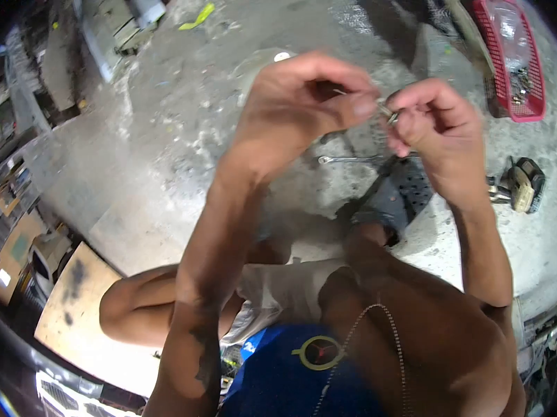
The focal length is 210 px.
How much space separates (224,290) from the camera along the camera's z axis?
264 mm

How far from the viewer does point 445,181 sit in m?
0.13

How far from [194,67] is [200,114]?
102 mm

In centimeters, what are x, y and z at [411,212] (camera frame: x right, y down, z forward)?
(25.6, 0.5, 35.5)

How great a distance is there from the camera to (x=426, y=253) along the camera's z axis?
46.8 centimetres

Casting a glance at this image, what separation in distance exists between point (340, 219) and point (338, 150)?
0.20 m

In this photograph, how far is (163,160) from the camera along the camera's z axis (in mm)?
493

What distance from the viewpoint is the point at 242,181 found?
0.19m

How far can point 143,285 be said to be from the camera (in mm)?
324

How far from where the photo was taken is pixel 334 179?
0.42m

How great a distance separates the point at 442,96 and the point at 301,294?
348 millimetres

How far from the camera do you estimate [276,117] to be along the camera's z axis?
13.9 centimetres

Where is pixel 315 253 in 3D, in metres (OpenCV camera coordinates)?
(0.105, 0.125, 0.588)

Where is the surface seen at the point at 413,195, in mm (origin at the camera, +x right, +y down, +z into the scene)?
(241, -26, 327)

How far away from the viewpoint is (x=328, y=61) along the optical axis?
0.12m
